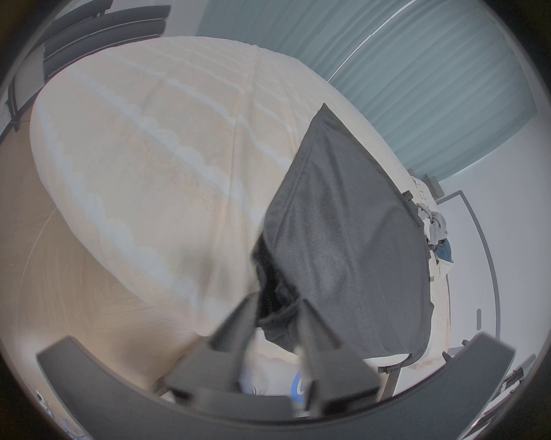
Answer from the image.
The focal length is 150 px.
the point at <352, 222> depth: 17.8 cm.
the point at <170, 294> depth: 7.3 cm.
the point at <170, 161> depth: 9.3 cm.
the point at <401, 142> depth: 115.8 cm.
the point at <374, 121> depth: 113.3 cm.
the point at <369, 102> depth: 102.5 cm.
